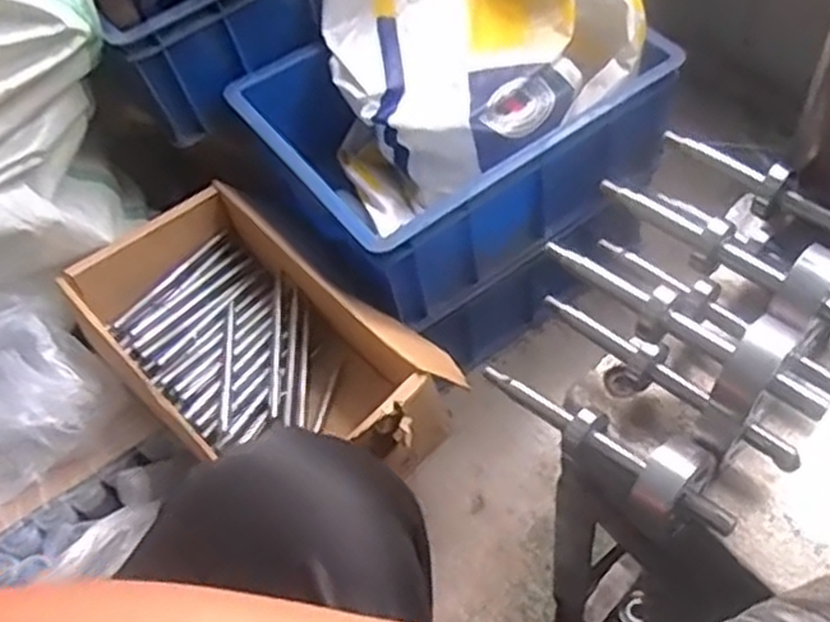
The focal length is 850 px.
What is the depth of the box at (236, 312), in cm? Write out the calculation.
Opposite edges: (108, 246), (406, 473)
Real size ~ 36.9 cm
Apparent size = sqrt((406 - 108)**2 + (473 - 246)**2) = 375 px
Distance from the camera = focal length * real size / apparent size = 850 * 36.9 / 375 = 83.6 cm
